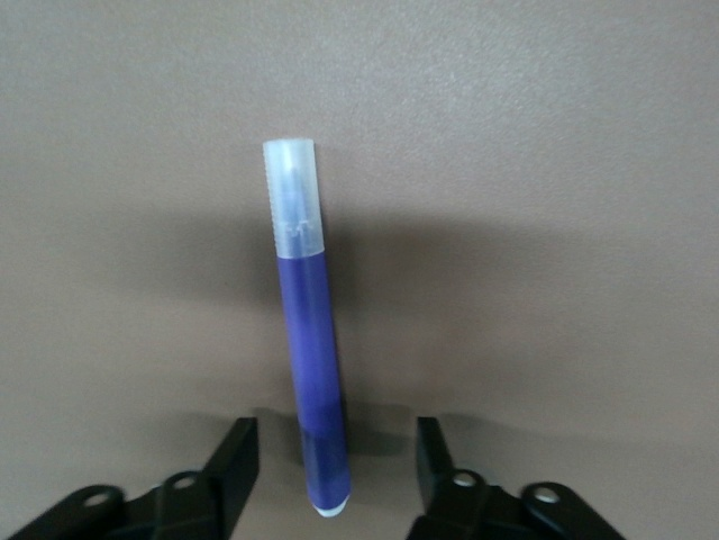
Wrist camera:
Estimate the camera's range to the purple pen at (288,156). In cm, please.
Approx. 12.8cm.
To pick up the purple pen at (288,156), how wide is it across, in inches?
Approx. 0.6in.
